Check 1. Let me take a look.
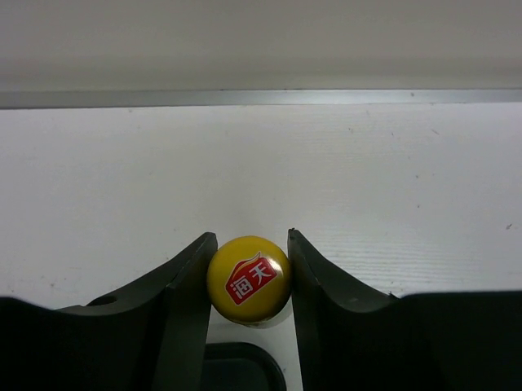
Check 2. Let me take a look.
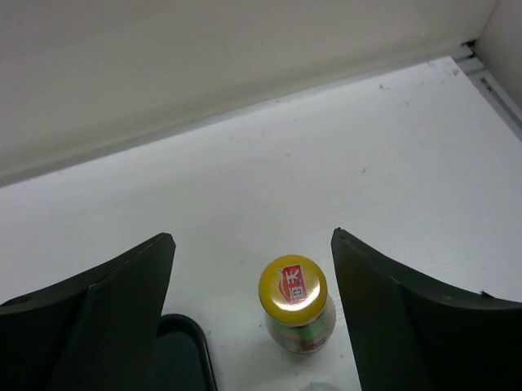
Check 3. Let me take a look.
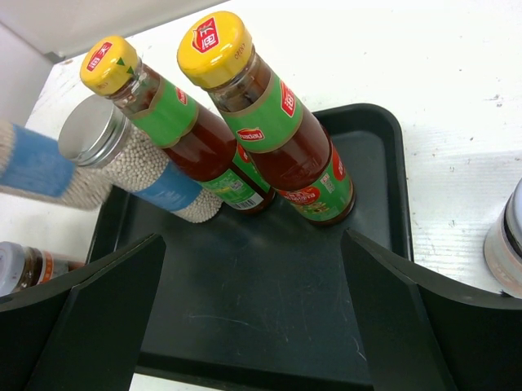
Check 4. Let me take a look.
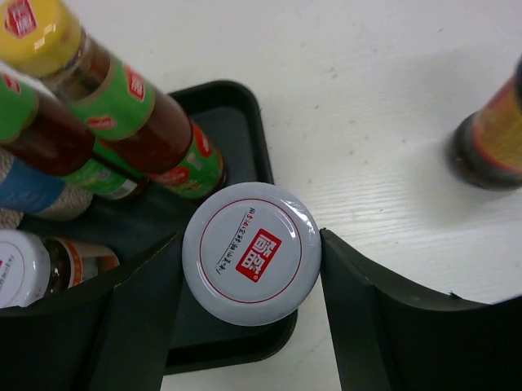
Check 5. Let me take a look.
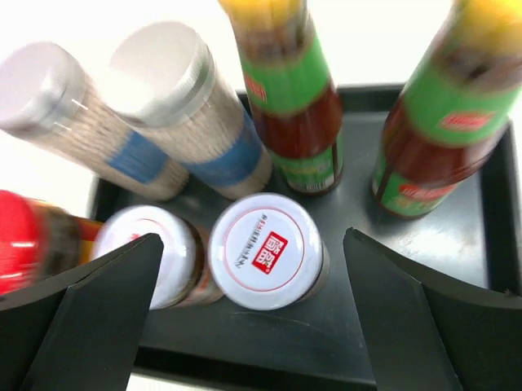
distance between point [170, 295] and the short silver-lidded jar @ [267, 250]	6.2 centimeters
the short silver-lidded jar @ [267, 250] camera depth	17.0 centimeters
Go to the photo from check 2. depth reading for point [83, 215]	41.4 centimeters
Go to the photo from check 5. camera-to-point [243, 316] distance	25.8 centimeters
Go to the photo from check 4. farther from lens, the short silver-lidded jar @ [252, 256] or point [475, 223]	point [475, 223]
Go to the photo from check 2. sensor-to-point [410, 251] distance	33.9 centimeters
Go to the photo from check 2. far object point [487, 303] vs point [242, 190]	point [242, 190]
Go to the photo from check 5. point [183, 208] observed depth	29.8 centimeters
